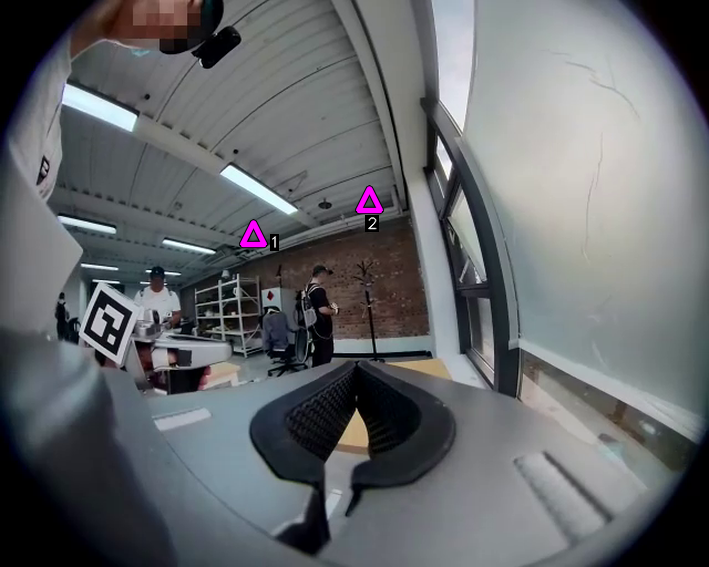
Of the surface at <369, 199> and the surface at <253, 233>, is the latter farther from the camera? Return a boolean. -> true
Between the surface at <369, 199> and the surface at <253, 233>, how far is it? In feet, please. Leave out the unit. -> 9.1
